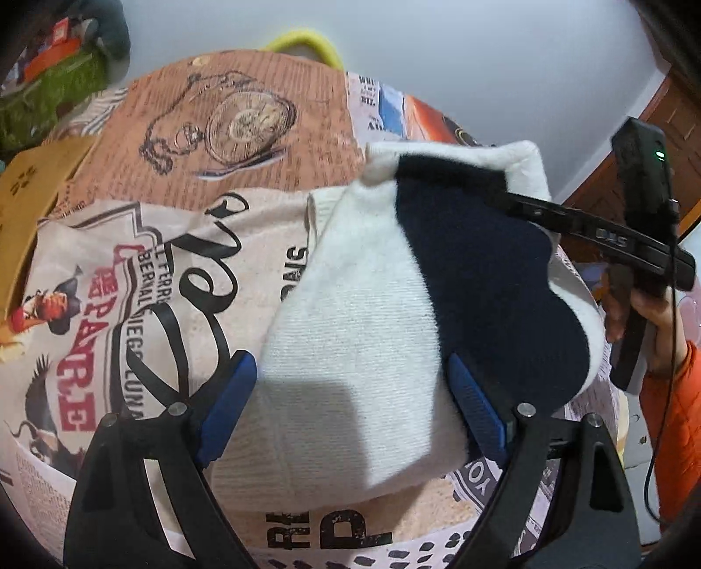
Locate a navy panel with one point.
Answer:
(489,292)

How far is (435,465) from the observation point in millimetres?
89

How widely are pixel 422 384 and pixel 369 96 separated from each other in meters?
0.482

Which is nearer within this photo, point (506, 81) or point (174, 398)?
point (174, 398)

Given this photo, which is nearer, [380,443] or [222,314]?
[380,443]

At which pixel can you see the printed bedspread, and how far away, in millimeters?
[145,280], 172 millimeters

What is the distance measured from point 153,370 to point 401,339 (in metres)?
0.149

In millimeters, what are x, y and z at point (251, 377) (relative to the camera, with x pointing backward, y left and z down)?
(-97, 39, 37)

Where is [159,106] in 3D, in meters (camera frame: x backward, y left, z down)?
(-0.263, 0.293, -0.269)

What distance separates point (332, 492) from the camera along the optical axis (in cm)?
8.6

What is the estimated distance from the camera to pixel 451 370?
0.329 ft

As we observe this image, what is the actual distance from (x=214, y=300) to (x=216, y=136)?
260 millimetres

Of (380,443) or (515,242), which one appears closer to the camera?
(380,443)

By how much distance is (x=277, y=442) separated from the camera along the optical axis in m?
0.091

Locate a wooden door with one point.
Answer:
(685, 137)

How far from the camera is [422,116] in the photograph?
1.411ft

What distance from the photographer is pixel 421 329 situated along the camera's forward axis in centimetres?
11.2

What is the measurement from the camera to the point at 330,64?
887 millimetres

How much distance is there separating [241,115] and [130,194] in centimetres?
18.4

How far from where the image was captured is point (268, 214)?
0.670 ft
